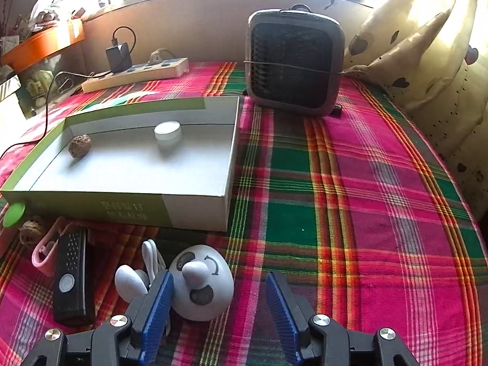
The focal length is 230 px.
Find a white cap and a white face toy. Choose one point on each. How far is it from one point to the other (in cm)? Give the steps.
White cap: pixel (167, 131), depth ≈ 21.5 cm
White face toy: pixel (203, 279), depth ≈ 11.6 cm
Gap in the image plane ≈ 12.4 cm
Depth gap = 21.5 − 11.6 = 9.9 cm
Straight-line distance = √(gap in the image plane² + depth gap²) = √(12.4² + 9.9²) = 15.9 cm
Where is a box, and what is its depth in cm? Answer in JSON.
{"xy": [129, 180], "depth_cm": 20.1}
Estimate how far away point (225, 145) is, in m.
0.221
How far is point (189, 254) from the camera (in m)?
0.131
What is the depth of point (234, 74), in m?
0.385
